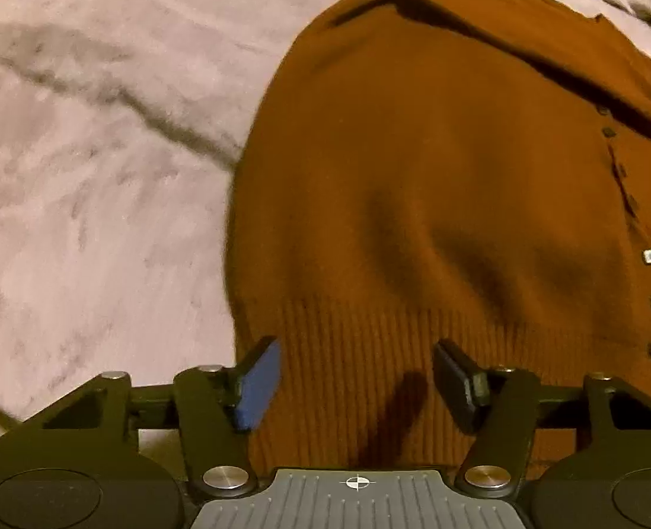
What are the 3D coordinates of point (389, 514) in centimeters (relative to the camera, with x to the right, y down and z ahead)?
(0.8, 3.5, 5.5)

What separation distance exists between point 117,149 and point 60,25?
99mm

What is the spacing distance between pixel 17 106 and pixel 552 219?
283mm

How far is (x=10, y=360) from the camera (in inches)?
5.12

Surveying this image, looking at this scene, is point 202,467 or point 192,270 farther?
point 192,270

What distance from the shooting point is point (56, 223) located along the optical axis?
0.523ft

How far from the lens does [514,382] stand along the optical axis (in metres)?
0.092

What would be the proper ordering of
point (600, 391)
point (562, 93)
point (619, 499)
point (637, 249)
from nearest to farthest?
point (619, 499)
point (600, 391)
point (637, 249)
point (562, 93)

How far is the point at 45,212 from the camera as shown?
16.0cm

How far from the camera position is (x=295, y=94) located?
0.669 feet

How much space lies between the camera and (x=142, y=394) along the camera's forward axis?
92 millimetres

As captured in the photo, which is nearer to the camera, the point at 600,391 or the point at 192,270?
the point at 600,391

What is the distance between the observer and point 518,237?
0.202 meters

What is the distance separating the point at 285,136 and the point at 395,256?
0.073 m

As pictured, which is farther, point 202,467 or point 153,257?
point 153,257

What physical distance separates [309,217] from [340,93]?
2.97 inches

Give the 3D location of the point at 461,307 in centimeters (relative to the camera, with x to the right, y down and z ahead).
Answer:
(5.7, 1.9, 18.2)

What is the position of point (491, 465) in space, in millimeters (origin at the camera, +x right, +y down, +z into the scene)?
(26, 33, 63)

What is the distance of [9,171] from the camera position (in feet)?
0.528

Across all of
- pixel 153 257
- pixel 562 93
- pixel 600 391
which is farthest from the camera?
pixel 562 93

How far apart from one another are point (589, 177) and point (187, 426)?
26.5 centimetres

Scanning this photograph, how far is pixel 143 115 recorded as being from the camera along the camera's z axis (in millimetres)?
187

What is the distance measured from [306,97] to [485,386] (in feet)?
0.529
